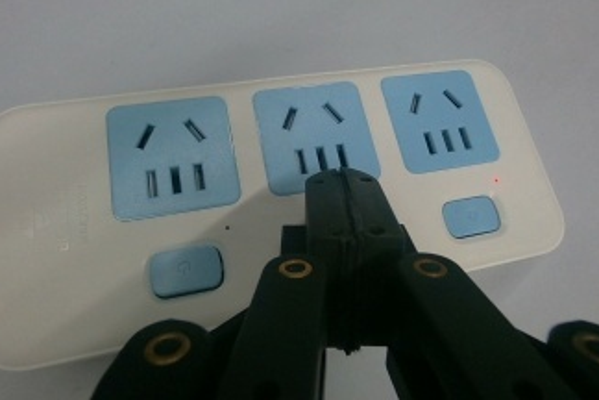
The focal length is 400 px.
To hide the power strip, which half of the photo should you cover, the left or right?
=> Left.
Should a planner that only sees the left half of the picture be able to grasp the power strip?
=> Yes.
